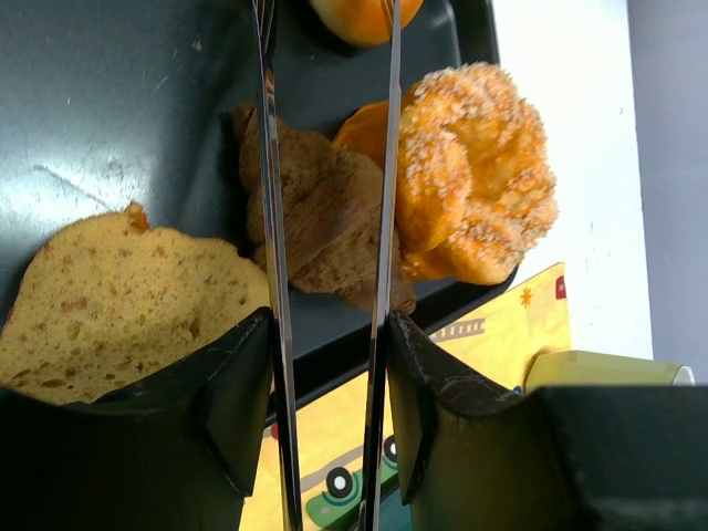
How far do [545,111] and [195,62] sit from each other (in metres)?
0.339

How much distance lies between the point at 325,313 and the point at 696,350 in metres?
0.656

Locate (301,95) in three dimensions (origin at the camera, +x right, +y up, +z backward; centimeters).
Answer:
(-2.4, 9.5, -23.6)

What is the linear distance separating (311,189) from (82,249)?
0.292ft

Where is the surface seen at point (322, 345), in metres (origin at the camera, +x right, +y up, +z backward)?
(-0.013, -0.043, -0.248)

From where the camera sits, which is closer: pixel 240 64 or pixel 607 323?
pixel 240 64

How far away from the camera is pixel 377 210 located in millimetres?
194

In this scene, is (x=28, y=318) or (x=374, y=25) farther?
(x=374, y=25)

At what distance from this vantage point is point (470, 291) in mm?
314

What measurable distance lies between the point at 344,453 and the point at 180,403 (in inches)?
8.27

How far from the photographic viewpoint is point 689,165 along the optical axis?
1.901 ft

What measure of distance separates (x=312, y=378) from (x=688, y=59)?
2.132 feet

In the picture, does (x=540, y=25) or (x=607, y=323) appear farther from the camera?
(x=607, y=323)

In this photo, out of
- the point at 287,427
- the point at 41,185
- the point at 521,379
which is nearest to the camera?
the point at 287,427

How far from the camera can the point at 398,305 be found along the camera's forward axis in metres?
0.213

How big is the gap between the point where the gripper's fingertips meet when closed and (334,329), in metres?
0.106

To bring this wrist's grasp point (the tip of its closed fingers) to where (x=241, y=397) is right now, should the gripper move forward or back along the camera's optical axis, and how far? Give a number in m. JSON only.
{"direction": "back", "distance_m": 0.039}

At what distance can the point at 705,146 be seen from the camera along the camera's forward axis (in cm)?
56.2

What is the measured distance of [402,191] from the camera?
192mm

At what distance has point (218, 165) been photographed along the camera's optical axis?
0.681 feet

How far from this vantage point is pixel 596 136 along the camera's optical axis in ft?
1.587

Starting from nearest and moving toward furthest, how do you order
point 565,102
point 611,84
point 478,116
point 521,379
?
point 478,116 < point 521,379 < point 565,102 < point 611,84

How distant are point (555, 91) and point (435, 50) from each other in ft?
0.609

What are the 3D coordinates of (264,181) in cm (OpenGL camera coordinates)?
(-2.8, 3.1, -15.2)

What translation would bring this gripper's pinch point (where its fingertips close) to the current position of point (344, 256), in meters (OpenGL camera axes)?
(0.005, 0.023, -0.040)

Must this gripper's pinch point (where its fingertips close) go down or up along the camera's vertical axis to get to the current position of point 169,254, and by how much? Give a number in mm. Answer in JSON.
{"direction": "up", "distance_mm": 23}

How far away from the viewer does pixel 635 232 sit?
0.565 meters
